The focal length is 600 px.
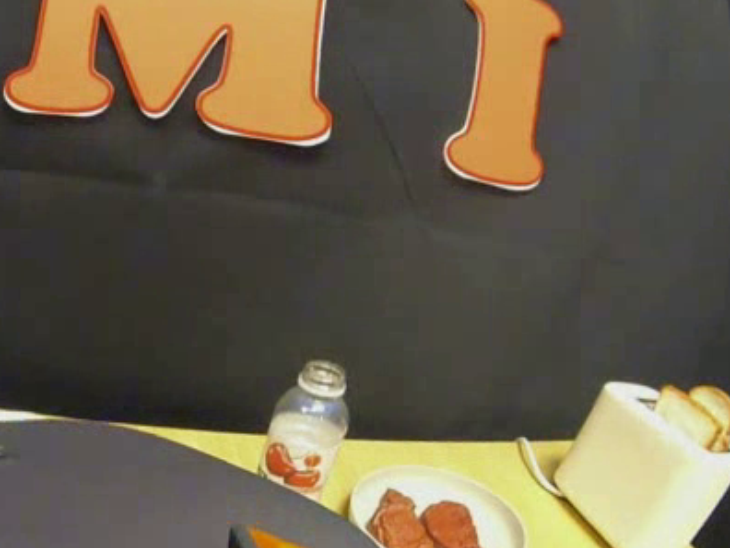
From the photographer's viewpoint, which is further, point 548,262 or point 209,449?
point 548,262

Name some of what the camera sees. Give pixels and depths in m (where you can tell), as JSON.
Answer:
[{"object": "rice cooker", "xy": [6, 543], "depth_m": 0.140}, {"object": "small bottle", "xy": [306, 428], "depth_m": 0.464}, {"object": "white toaster", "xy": [644, 491]}]

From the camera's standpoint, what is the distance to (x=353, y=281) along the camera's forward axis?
2.435 feet

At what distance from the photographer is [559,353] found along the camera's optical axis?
0.90 m

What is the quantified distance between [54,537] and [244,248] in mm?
549

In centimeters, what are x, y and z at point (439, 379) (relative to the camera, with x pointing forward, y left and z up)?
(83.5, -11.4, -16.1)

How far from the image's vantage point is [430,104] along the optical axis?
71.5 centimetres

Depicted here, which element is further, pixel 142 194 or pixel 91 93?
pixel 142 194

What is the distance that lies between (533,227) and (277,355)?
0.41 m

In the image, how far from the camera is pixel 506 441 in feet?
2.85

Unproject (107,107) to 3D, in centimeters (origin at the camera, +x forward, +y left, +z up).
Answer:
(58.1, 26.6, 21.3)

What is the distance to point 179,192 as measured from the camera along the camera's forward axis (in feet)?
2.09

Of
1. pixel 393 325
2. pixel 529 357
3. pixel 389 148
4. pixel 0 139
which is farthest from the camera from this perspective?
pixel 529 357

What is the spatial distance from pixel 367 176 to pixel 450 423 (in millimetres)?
426

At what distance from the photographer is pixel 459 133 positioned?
740mm

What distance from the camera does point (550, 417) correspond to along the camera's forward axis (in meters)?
0.94

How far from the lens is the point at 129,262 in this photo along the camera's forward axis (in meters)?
0.64

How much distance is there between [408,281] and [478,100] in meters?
0.28
